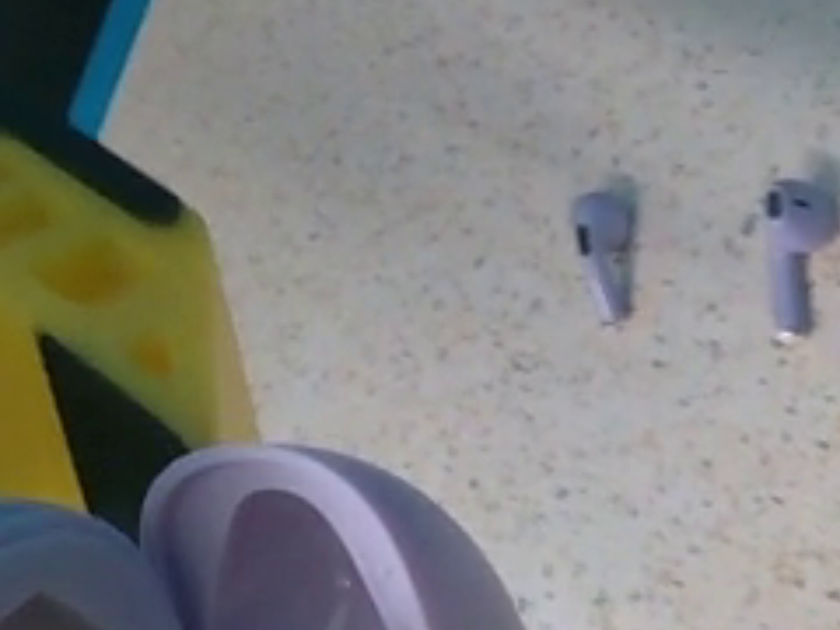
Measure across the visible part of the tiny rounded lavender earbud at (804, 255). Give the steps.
Physical size ≈ 3.1 cm
Edges: (798, 178), (810, 332)
Size in pixels = √((810 - 798)² + (332 - 178)²) = 154 px
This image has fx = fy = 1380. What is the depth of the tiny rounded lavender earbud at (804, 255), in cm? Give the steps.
Depth = focal length · physical size / size in pixels = 1380 · 3.1 / 154 = 27.8 cm
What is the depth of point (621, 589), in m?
0.306
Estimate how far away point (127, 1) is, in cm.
65.8
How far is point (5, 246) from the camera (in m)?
0.137
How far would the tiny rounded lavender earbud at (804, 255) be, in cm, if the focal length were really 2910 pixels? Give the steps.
Depth = focal length · physical size / size in pixels = 2910 · 3.1 / 154 = 58.6 cm
